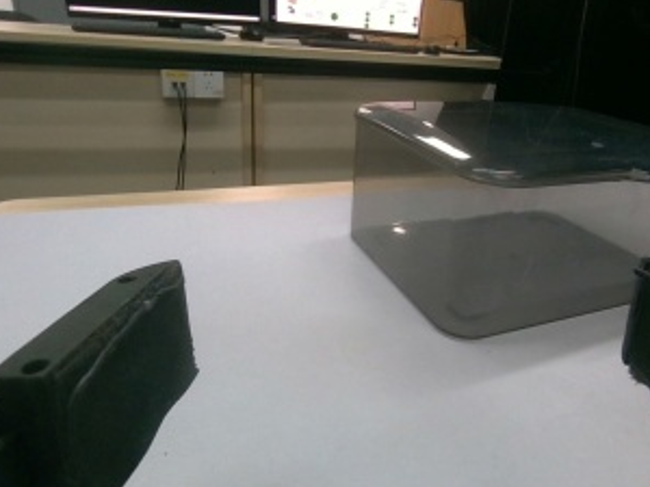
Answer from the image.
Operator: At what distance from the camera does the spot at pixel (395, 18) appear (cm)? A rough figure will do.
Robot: 182cm
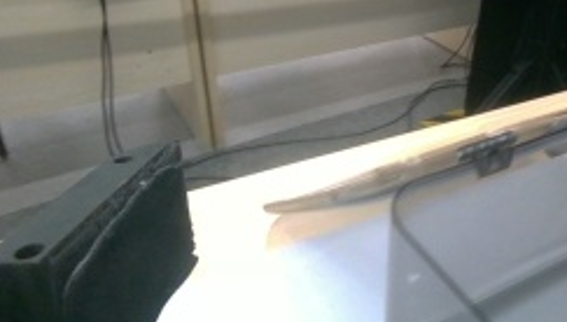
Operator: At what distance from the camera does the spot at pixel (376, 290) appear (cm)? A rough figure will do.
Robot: 27cm
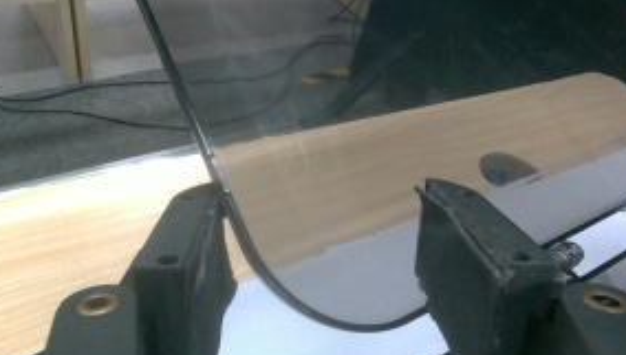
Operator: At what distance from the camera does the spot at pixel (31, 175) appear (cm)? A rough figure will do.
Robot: 104cm
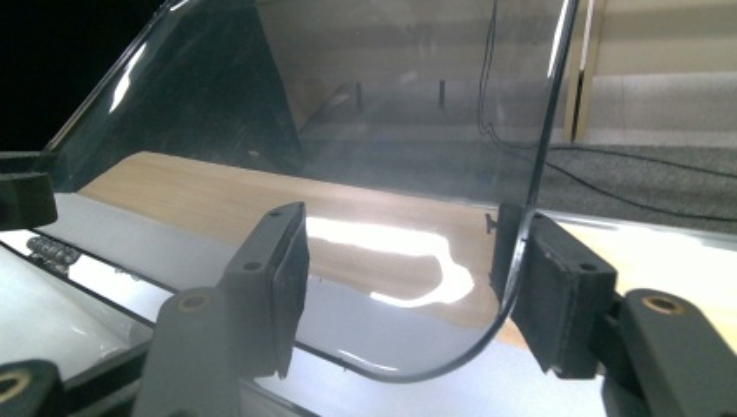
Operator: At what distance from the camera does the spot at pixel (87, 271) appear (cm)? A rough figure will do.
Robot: 13cm
